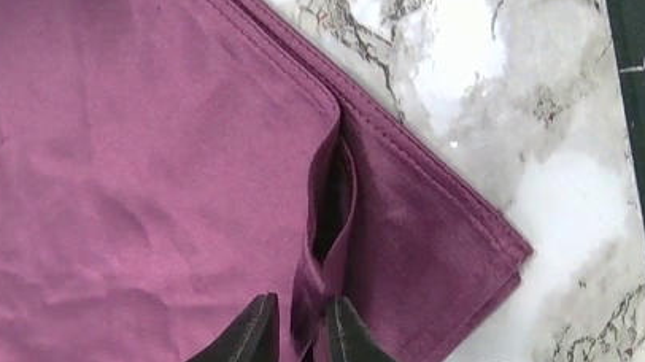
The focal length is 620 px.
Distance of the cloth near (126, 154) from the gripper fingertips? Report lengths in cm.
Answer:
11.9 centimetres.
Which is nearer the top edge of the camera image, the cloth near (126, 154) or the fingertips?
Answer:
The cloth near (126, 154).
